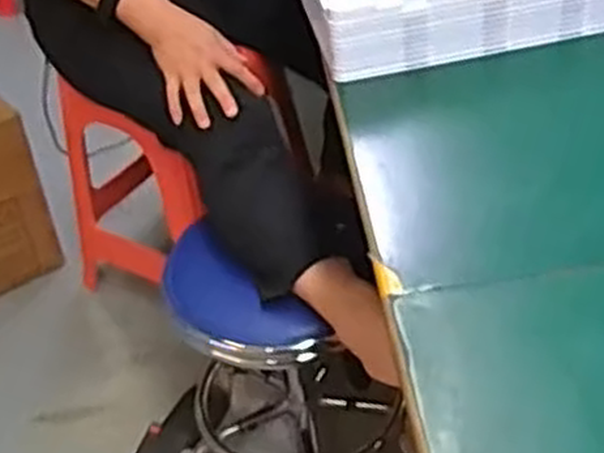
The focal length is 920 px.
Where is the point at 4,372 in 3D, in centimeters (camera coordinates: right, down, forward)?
(-50.2, 24.8, 156.4)

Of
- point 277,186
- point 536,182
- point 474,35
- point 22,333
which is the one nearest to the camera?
point 536,182

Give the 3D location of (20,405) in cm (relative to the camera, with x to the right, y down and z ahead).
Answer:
(-46.4, 29.6, 152.3)

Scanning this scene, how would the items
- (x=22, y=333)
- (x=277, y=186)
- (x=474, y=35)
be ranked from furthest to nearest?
(x=22, y=333), (x=277, y=186), (x=474, y=35)

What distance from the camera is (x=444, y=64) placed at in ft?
2.809

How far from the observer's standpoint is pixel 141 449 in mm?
1414

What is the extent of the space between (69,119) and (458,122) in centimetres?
88.2

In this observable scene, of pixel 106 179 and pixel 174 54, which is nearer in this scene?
pixel 174 54

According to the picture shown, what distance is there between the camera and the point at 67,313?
1682 millimetres

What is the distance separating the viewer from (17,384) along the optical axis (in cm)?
154.9

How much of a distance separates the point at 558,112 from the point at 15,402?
42.34 inches

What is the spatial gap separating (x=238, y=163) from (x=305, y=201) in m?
0.106

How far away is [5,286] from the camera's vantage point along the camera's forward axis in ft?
5.774

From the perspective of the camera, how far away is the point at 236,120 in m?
1.171

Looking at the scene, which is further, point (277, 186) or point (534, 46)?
point (277, 186)

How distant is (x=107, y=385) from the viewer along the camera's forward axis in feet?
5.144

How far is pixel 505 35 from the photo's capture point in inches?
33.22

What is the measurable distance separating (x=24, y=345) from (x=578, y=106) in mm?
1122

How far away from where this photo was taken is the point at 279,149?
3.711ft

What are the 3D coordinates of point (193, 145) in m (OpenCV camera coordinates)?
(-0.138, -0.102, 1.199)

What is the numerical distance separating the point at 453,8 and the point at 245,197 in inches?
15.98

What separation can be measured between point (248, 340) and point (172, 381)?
50.1 cm

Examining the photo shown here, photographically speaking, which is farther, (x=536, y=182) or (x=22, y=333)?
(x=22, y=333)
